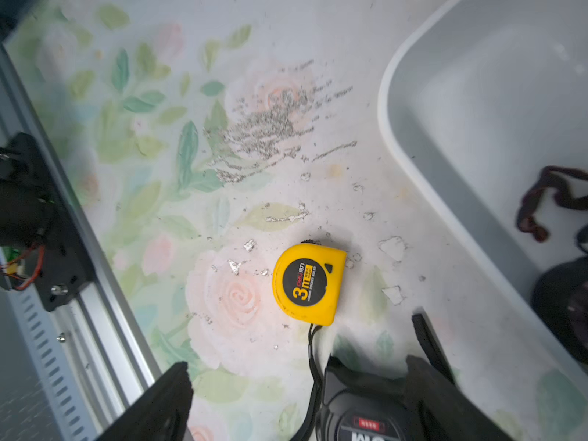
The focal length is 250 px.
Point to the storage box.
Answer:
(427, 172)

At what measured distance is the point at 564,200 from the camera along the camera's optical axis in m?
0.179

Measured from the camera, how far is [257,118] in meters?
0.239

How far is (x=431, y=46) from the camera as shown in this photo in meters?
0.161

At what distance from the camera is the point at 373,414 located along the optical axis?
161 millimetres

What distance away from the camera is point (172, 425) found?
82 millimetres

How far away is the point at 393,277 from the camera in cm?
20.2

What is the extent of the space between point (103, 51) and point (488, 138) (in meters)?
0.400

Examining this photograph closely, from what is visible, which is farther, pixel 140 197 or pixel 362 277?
pixel 140 197

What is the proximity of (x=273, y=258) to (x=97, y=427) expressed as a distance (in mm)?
256

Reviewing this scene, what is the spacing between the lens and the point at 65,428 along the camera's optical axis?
26.0cm

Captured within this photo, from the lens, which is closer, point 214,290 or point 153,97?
point 214,290

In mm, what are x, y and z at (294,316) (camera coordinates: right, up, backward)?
(1, -70, -191)

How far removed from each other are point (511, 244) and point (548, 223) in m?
0.027

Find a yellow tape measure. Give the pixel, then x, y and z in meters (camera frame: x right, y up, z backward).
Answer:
[308,284], at (0.011, -0.047, -0.190)

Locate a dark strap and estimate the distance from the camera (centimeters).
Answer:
(577, 198), 17.7 centimeters

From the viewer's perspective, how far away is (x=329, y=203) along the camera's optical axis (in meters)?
0.218

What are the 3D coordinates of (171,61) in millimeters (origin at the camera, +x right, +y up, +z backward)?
(-131, 157, -267)

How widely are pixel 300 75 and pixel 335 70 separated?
0.032m
